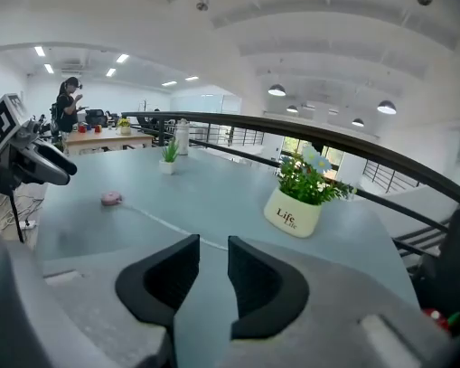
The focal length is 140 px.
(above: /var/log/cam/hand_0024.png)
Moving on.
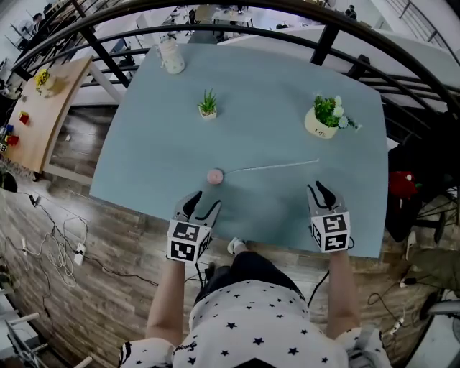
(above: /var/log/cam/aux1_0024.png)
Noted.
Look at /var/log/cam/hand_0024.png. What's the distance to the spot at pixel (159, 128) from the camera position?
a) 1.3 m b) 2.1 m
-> a) 1.3 m
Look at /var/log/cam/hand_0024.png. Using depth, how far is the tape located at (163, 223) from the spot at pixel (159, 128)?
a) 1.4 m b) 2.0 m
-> a) 1.4 m
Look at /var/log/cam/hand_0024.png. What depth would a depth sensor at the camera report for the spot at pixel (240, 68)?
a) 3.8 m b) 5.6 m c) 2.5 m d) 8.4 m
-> a) 3.8 m
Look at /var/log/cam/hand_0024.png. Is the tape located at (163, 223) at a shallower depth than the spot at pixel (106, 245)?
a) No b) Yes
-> a) No
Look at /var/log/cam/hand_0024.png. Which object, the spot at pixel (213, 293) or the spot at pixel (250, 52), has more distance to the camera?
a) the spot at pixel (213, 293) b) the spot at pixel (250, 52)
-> b) the spot at pixel (250, 52)
